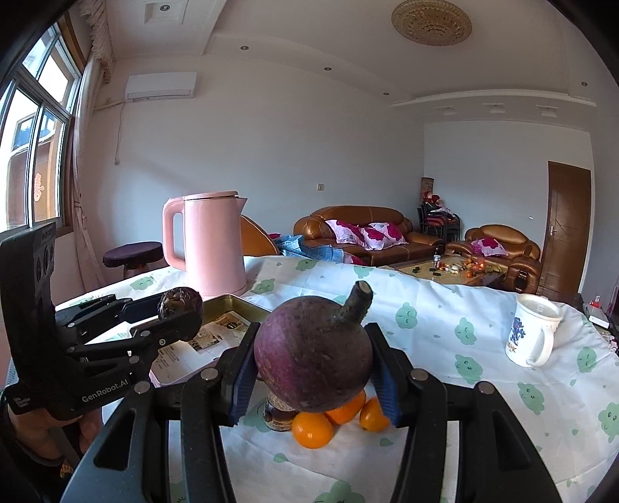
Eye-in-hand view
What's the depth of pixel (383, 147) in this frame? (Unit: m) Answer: ~3.476 m.
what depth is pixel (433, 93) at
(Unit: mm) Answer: ~2665 mm.
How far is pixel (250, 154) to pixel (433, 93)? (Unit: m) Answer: ~3.051 m.
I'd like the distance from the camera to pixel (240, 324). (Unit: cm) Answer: ~39.2 cm.
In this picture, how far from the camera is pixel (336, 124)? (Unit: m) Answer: ~2.922 m.
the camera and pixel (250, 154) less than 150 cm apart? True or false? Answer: False.
